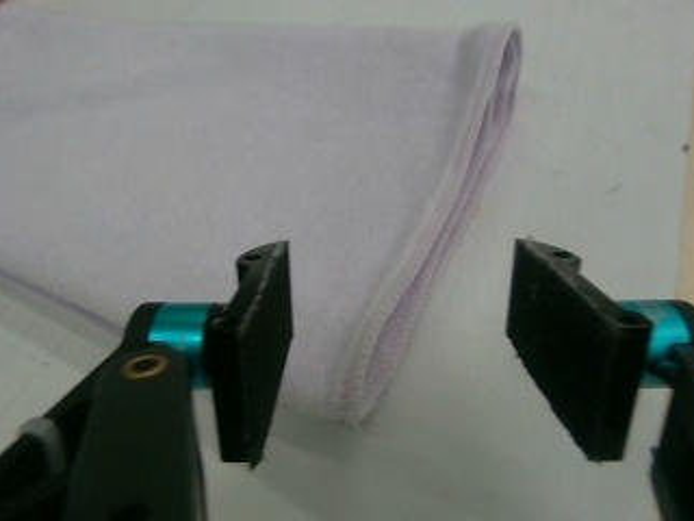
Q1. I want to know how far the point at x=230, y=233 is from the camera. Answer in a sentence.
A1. It's roughly 0.201 m from the lens.

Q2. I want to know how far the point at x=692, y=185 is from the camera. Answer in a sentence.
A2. It's roughly 0.195 m from the lens.

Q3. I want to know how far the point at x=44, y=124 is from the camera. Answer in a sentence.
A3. It's roughly 0.285 m from the lens.

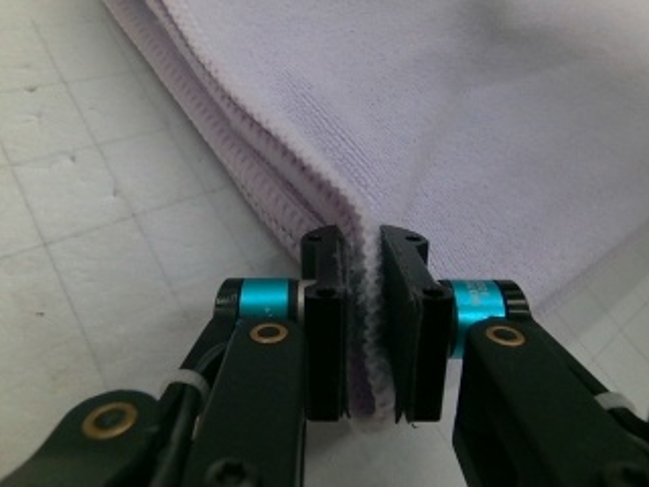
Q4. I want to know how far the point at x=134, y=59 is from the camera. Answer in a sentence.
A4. It's roughly 0.134 m from the lens.

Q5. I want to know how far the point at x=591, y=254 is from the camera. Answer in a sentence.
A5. It's roughly 0.159 m from the lens.

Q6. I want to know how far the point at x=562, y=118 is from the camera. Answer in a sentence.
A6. It's roughly 0.202 m from the lens.

